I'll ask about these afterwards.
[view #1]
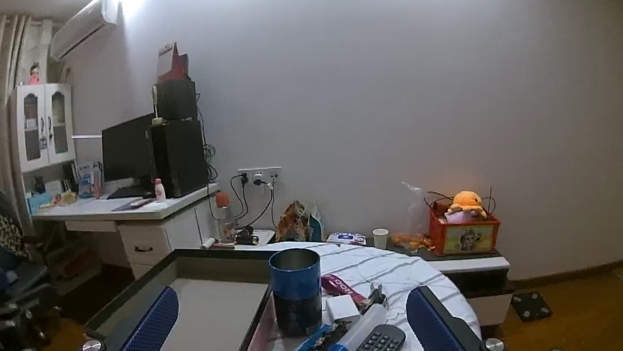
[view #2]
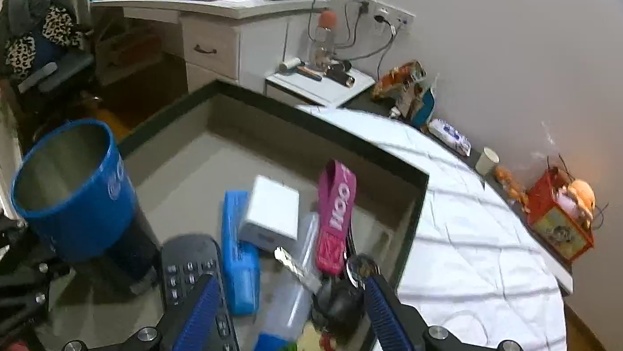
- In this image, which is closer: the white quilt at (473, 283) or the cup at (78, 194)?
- The cup
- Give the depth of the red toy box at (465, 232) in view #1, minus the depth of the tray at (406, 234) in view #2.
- 84.8 cm
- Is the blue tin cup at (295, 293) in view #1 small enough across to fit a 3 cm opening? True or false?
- False
